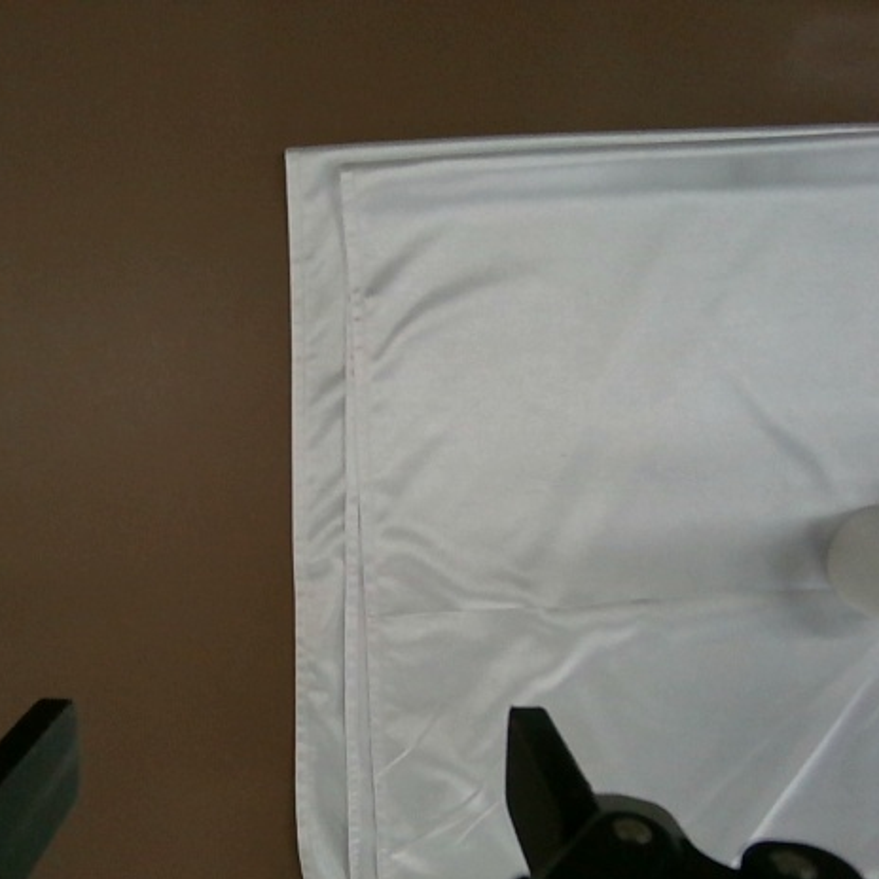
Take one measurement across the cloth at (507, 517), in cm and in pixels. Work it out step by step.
Physical span ≈ 42.8 cm
Opposite edges: (294, 517), (840, 517)
Span in the image = 840 - 294 = 546 px
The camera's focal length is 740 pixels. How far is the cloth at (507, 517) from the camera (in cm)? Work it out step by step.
Distance from the camera = focal length * physical span / span in the image = 740 * 42.8 / 546 = 58.0 cm
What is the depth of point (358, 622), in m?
0.598
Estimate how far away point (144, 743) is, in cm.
62.0
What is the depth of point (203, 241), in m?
0.584
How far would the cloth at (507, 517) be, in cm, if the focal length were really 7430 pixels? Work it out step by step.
Distance from the camera = focal length * physical span / span in the image = 7430 * 42.8 / 546 = 582.4 cm
